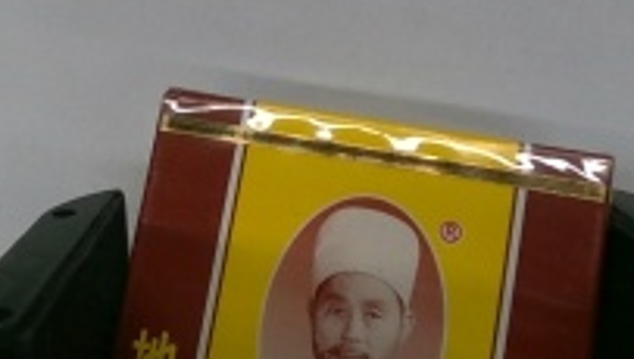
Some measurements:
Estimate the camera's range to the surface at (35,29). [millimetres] It's 118 millimetres away.
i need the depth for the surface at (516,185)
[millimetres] Estimated at 80 millimetres.
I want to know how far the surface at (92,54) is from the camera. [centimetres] It's 11.7 centimetres away.
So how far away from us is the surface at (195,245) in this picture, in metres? Approximately 0.082 metres.
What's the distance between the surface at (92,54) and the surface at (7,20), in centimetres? About 1.7 centimetres, straight-line.
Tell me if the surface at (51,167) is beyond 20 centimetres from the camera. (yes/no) no
